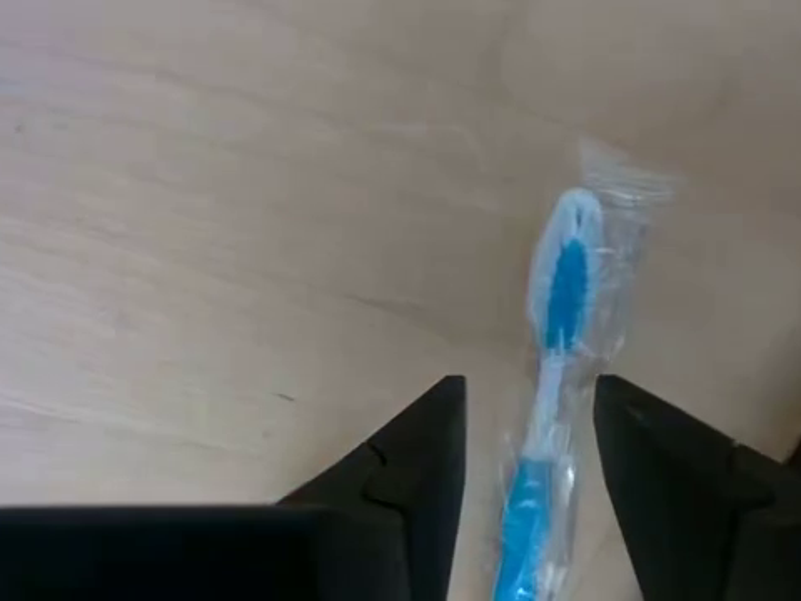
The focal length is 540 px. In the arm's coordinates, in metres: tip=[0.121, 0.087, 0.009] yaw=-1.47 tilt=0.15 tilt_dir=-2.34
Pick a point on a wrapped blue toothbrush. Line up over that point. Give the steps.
Wrapped blue toothbrush: pixel (563, 301)
Spot straight below the gripper: (514, 343)
Offset right in the image ≈ 0.010 m
Offset up in the image ≈ 0.010 m
Image right, in the arm's axes = (cos(yaw), sin(yaw)) = (cos(-1.47), sin(-1.47)) = (0.101, -0.995)
Image up, in the arm's axes = (-sin(yaw), cos(yaw)) = (0.995, 0.101)
Move = offset right × image right + offset up × image up = 0.010 × (0.101, -0.995) + 0.010 × (0.995, 0.101) = (0.011, -0.009) m
Target = tip + move = (0.121, 0.087) + (0.011, -0.009) = (0.132, 0.078) m
Length of the move = √(0.011² + (-0.009)²) = 0.014 m
Lined up to begin with (within 0.02 m)? 0.014 < 0.02, so yes
